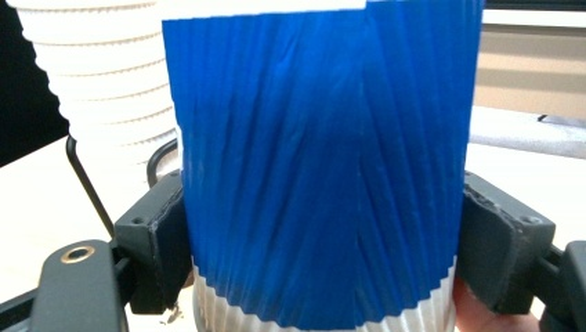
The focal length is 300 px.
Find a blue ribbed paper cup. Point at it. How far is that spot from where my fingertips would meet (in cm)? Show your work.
Where the fingertips would meet: at (315, 188), depth ≈ 11.2 cm
Blue ribbed paper cup: at (321, 166), depth ≈ 4.9 cm
Ahead = object depth - fingertip depth = 4.9 - 11.2 = -6.3 cm
Right of the fingertips ≈ -0.4 cm
Down from the fingertips ≈ -0.8 cm
Straight-line distance = √(ahead² + right² + down²) = √((-6.3)² + (-0.4)² + (-0.8)²) = 6.4 cm
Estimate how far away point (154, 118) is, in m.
0.191
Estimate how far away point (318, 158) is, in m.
0.049
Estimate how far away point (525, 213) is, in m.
0.067
